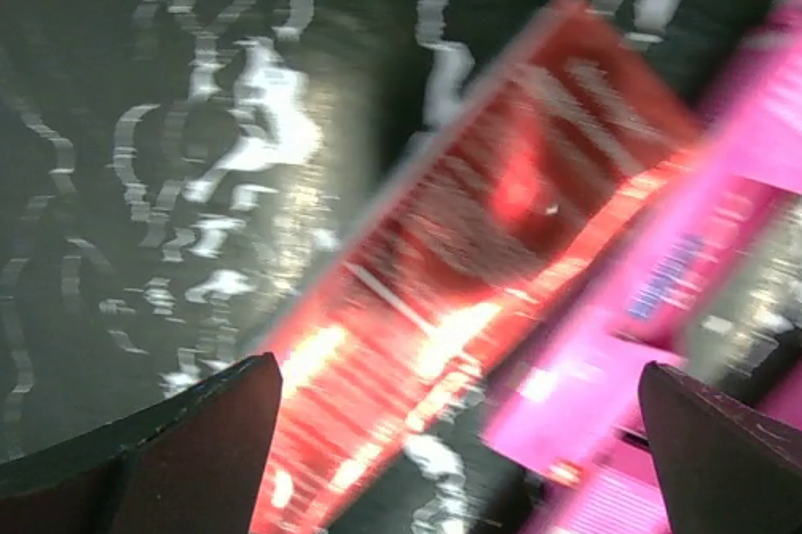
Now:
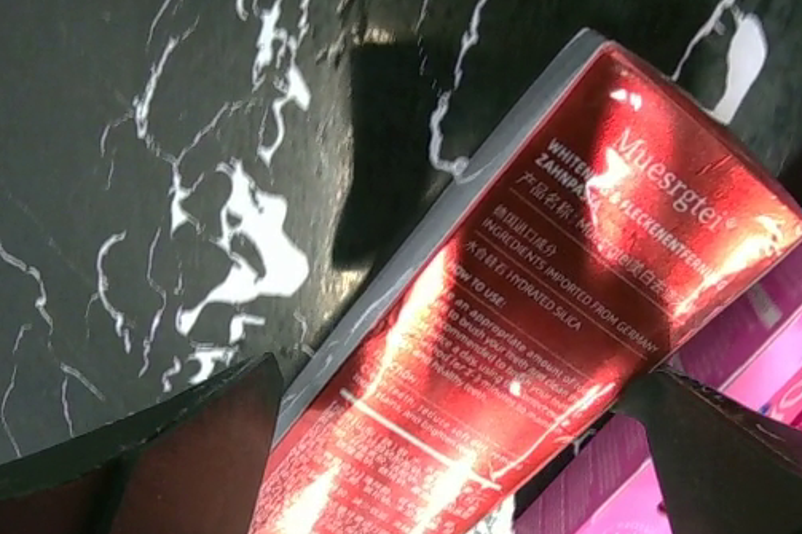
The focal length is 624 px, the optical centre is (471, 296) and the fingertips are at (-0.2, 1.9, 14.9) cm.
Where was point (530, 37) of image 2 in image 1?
out of view
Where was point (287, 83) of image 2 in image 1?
out of view
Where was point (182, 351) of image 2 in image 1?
[188, 220]
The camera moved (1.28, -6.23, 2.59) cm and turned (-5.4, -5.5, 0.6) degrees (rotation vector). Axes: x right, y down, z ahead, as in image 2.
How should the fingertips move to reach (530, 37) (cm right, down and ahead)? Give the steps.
Match in image 1: out of view, so can't triangulate
Depth ~ 14.4 cm
Right of the camera = (x - centre x) * depth / focal length = (530 - 471) * 14.4 / 624 = 1.4 cm
Down from the camera = (y - centre y) * depth / focal length = (37 - 296) * 14.4 / 624 = -6.0 cm
From the fingertips = (right, down, depth) - fingertips = (1.4, -6.0, 14.4) - (-0.2, 1.9, 14.9) = (1.6, -7.9, -0.5) cm
Would closing now pinch that exact spot? no
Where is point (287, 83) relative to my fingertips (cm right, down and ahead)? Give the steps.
Match in image 1: out of view, so can't triangulate
Depth ~ 15.3 cm
Right of the camera = (x - centre x) * depth / focal length = (287 - 471) * 15.3 / 624 = -4.5 cm
Down from the camera = (y - centre y) * depth / focal length = (83 - 296) * 15.3 / 624 = -5.2 cm
From the fingertips = (right, down, depth) - fingertips = (-4.5, -5.2, 15.3) - (-0.2, 1.9, 14.9) = (-4.3, -7.1, 0.4) cm
Would closing now pinch that exact spot? no
